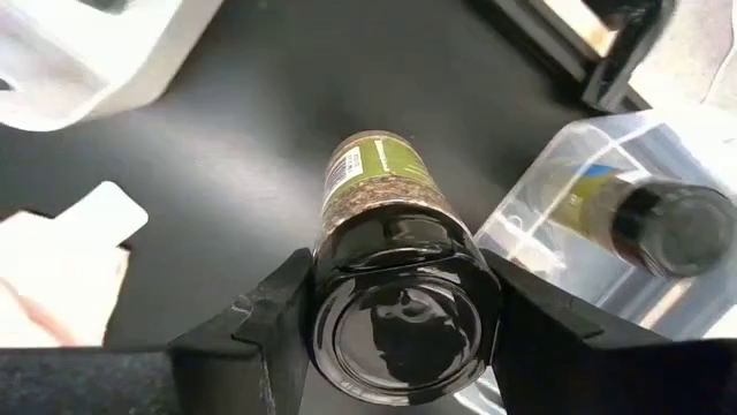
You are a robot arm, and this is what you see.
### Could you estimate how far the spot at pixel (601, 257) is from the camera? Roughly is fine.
Somewhere near 27 cm.

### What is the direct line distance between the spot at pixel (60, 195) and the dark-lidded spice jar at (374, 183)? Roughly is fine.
Roughly 24 cm.

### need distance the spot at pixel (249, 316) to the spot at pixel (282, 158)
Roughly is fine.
approx 19 cm

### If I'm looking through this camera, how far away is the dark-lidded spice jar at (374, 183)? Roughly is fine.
Somewhere near 10 cm.

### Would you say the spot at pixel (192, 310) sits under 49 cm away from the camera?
yes

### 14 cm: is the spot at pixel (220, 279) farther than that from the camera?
yes

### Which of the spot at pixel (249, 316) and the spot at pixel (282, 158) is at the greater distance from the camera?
The spot at pixel (282, 158), by depth.

